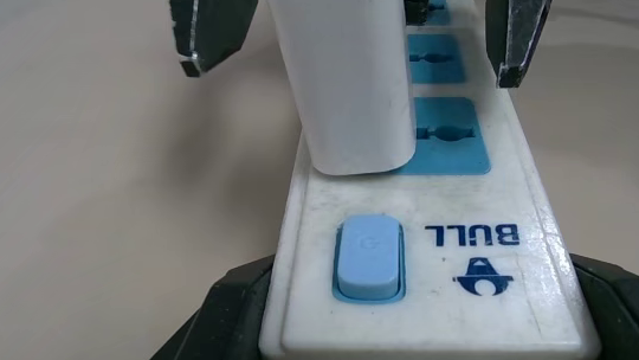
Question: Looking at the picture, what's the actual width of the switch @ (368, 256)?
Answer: 1.1 centimeters

